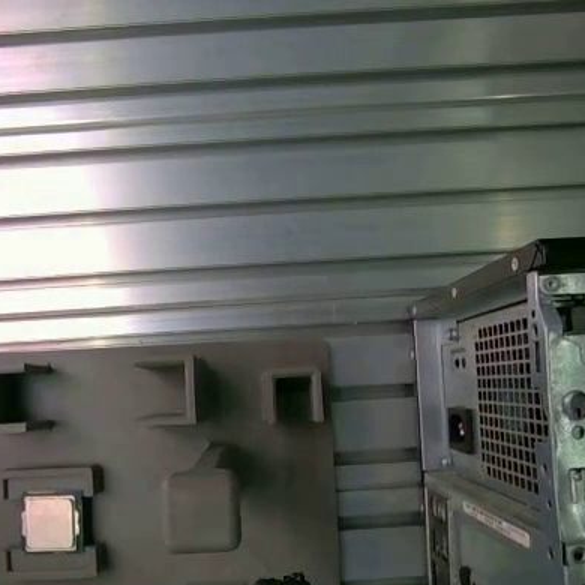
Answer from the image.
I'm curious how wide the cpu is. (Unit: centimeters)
3.5 cm.

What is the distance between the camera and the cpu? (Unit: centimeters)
34.9 cm.

